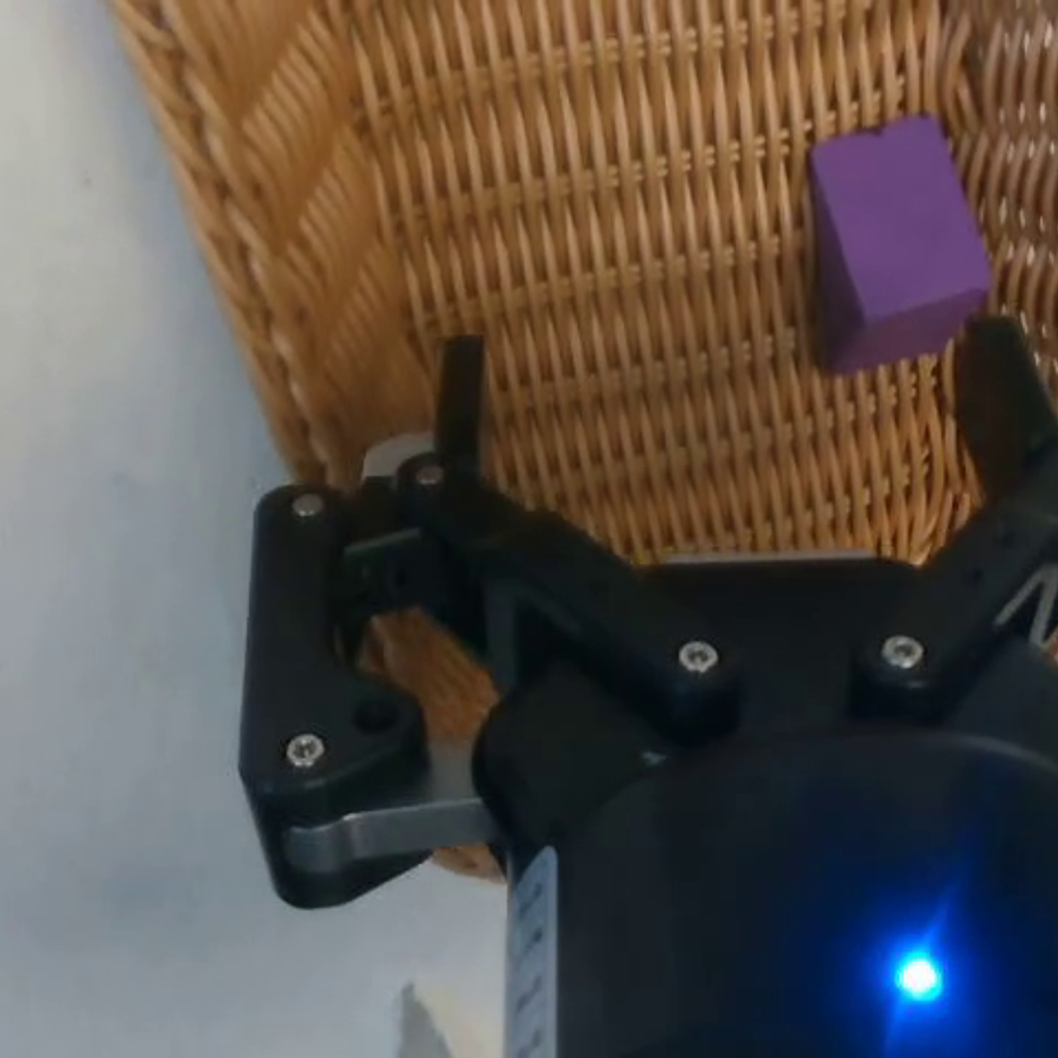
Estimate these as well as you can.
<question>Measure the block located at column 904, row 263 for me, longest side. Reply in plain English.</question>
<answer>55 mm end to end.</answer>
